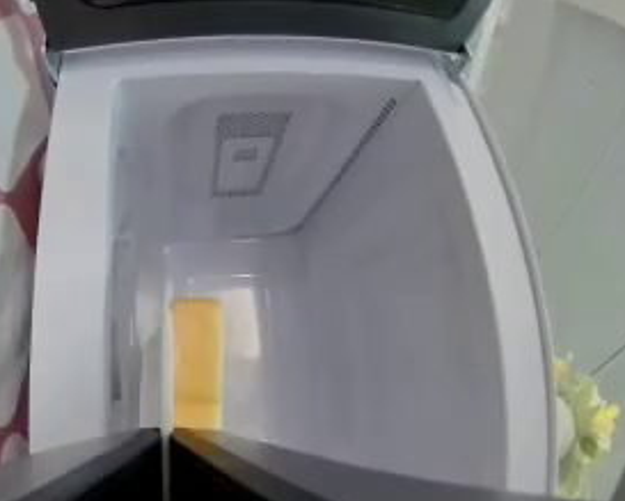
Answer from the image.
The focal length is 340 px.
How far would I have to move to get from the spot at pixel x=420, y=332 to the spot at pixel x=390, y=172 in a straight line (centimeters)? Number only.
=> 10.4
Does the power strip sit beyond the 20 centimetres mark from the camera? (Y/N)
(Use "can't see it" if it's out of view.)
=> can't see it
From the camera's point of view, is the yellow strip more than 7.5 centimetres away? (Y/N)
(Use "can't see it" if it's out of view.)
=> Y
